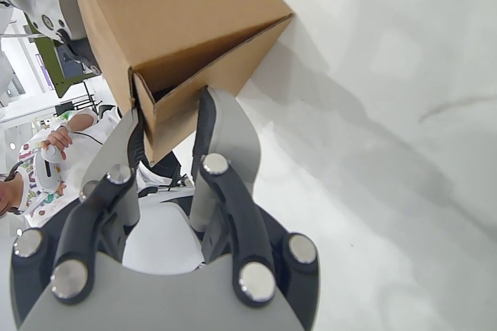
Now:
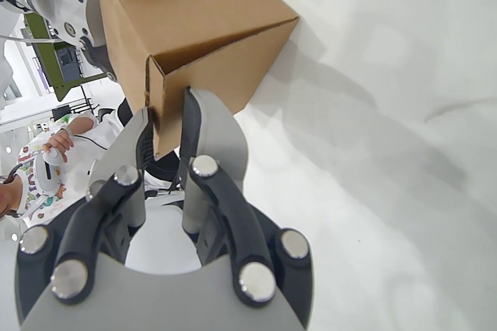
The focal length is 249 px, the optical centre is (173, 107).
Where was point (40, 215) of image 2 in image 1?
[41, 212]
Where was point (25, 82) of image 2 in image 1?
[28, 79]
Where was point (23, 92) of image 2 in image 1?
[26, 88]
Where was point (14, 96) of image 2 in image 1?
[17, 93]
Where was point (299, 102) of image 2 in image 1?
[289, 104]
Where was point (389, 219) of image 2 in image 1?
[381, 229]
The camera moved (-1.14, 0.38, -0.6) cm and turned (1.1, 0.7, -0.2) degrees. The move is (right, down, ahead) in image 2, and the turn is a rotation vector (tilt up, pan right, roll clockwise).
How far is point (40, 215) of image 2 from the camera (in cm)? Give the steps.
In image 1: (41, 212)
Lens distortion: small
With the camera's turn undone = (41, 212) rotated by (-1.1, -0.7, 0.2) degrees = (36, 218)
Shift in x = 36 - 40 = -4 px, too small to triangulate
Depth ~ 87.8 cm
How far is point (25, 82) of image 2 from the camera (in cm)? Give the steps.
In image 1: (28, 79)
Lens distortion: small
With the camera's turn undone = (28, 79) rotated by (-1.1, -0.7, 0.2) degrees = (24, 83)
Shift in x = 24 - 25 = -1 px, too small to triangulate
Depth ~ 544.5 cm
